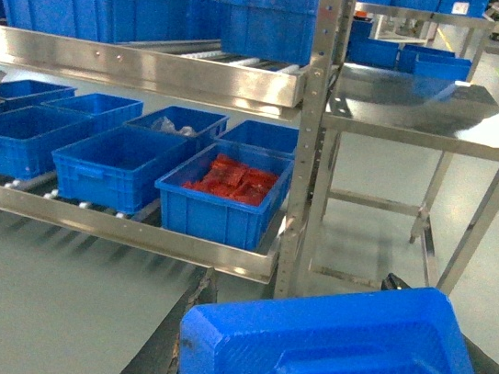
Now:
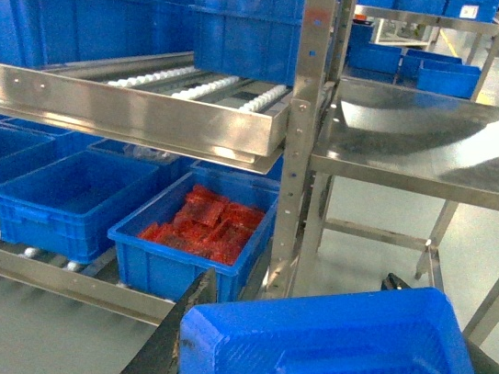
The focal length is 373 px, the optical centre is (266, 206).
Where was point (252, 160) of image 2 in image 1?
[279, 111]
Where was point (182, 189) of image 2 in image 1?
[208, 157]
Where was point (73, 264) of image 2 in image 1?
[121, 214]
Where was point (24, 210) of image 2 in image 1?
[82, 168]
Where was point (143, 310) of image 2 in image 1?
[182, 249]
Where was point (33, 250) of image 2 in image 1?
[86, 204]
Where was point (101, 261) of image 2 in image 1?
[145, 211]
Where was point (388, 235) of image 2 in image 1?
[385, 203]
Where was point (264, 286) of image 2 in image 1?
[281, 232]
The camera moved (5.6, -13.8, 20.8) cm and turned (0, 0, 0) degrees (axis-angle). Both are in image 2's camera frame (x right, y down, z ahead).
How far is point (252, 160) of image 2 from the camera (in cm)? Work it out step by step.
Match in image 1: (279, 111)
Lens distortion: small
Without the rotation = (279, 111) rotated by (0, 0, 0) degrees = (279, 111)
Shift in y = 111 - 160 = -49 px
Pixels from centre = 111 - 206 = -95 px
Depth = (focal length * move down - pixels from centre * move ahead) / shift = (373 * (-13.8) - (-95) * 20.8) / (-49) = (-5147.4 - (-1976)) / (-49) = -3171.4 / (-49) = 64.7 cm
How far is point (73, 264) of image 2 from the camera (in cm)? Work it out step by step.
Match in image 1: (121, 214)
Lens distortion: small
Without the rotation = (121, 214) rotated by (0, 0, 0) degrees = (121, 214)
Shift in y = 214 - 264 = -50 px
Pixels from centre = 214 - 206 = 8 px
Depth = (focal length * move down - pixels from centre * move ahead) / shift = (373 * (-13.8) - 8 * 20.8) / (-50) = (-5147.4 - 166.4) / (-50) = -5313.8 / (-50) = 106.3 cm
